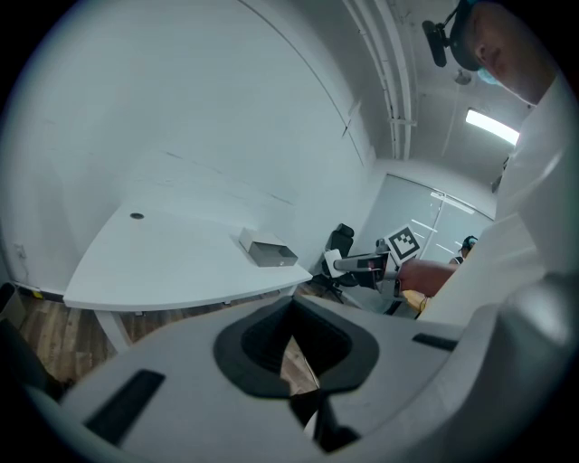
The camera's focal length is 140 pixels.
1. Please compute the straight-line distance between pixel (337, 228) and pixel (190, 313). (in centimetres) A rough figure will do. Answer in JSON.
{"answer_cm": 208}
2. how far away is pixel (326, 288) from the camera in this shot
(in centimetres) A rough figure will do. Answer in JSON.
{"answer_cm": 209}
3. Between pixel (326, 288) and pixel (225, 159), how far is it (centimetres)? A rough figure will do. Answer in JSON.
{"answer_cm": 217}
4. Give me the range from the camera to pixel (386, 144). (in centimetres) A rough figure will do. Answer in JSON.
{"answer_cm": 196}
